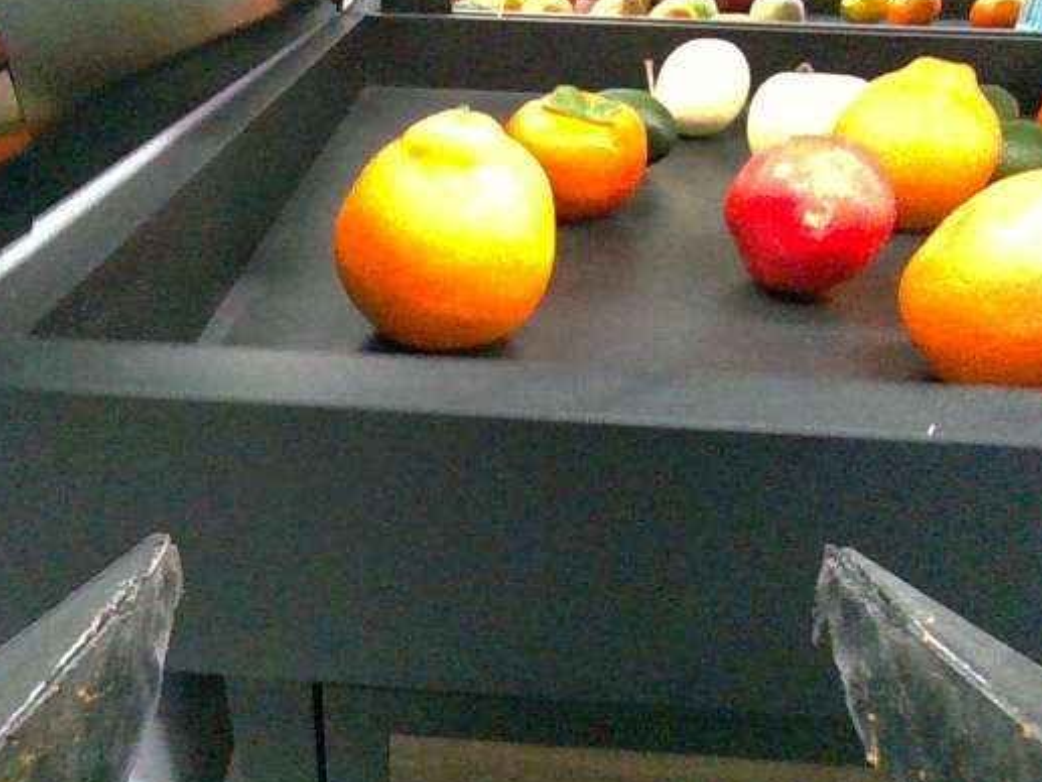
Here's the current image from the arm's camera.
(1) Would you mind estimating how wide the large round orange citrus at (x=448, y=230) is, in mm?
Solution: roughly 88 millimetres
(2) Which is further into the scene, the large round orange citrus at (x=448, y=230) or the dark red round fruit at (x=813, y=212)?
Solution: the dark red round fruit
